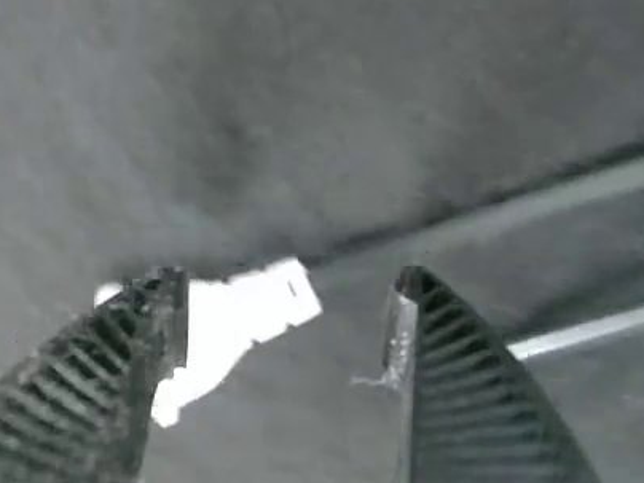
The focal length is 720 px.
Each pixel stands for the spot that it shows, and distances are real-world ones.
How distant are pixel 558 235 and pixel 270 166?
0.184 ft

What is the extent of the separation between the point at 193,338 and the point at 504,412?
7.3 centimetres

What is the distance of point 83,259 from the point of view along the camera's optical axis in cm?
13.9

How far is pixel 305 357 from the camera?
0.156 metres

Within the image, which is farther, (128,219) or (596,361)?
(596,361)

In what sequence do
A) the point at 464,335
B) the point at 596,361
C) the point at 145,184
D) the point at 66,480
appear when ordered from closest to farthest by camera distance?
the point at 66,480, the point at 464,335, the point at 145,184, the point at 596,361

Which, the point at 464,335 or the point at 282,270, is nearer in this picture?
the point at 464,335

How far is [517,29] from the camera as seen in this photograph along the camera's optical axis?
4.74 inches

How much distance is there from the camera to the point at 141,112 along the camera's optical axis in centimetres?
12.3

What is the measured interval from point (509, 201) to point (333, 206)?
32 mm

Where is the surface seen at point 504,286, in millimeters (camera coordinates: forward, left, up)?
(149, -35, -9)

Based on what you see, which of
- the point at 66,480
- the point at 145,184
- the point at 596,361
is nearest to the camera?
the point at 66,480

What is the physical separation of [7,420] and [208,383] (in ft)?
0.235

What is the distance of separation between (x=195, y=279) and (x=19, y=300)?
0.120 ft

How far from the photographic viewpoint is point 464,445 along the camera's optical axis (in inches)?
3.62

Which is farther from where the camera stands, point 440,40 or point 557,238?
point 557,238

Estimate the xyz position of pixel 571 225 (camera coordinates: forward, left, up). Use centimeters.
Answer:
(14.2, -4.6, 0.3)

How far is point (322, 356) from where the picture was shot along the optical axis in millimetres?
156

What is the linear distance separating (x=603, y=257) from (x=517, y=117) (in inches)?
1.41

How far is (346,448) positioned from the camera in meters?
0.171

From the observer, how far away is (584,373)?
6.39 inches

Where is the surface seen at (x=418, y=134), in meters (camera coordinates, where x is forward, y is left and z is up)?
(0.129, -0.017, 0.019)

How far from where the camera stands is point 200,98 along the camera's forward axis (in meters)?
0.122
